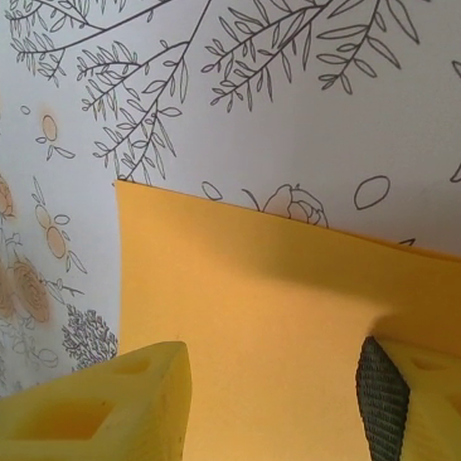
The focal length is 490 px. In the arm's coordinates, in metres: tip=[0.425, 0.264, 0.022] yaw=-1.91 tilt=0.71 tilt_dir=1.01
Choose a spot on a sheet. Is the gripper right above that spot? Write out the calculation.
Sheet: at (286, 301)
Spot straight below the gripper: (312, 337)
Offset right in the image ~ -0.006 m
Offset up in the image ~ 0.006 m
Image right, in the arm's axes = (cos(yaw), sin(yaw)) = (cos(-1.91), sin(-1.91)) = (-0.333, -0.943)
Image up, in the arm's axes = (-sin(yaw), cos(yaw)) = (0.943, -0.333)
Move = offset right * image right + offset up * image up = -0.006 * (-0.333, -0.943) + 0.006 * (0.943, -0.333) = (0.008, 0.004) m
Target = tip + move = (0.425, 0.264) + (0.008, 0.004) = (0.433, 0.268) m
Distance to move = sqrt(0.008**2 + 0.004**2) = 0.009 m
Lined up (within 0.02 m)? 0.009 < 0.02, so yes
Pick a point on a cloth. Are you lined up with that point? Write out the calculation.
Cloth: at (311, 23)
Spot straight below the gripper: (312, 337)
Offset right in the image ~ 0.001 m
Offset up in the image ~ 0.062 m
Image right, in the arm's axes = (cos(yaw), sin(yaw)) = (cos(-1.91), sin(-1.91)) = (-0.333, -0.943)
Image up, in the arm's axes = (-sin(yaw), cos(yaw)) = (0.943, -0.333)
Move = offset right * image right + offset up * image up = 0.001 * (-0.333, -0.943) + 0.062 * (0.943, -0.333) = (0.058, -0.022) m
Target = tip + move = (0.425, 0.264) + (0.058, -0.022) = (0.483, 0.242) m
Distance to move = sqrt(0.058**2 + (-0.022)**2) = 0.062 m
Lined up (within 0.02 m)? 0.062 >= 0.02, so no
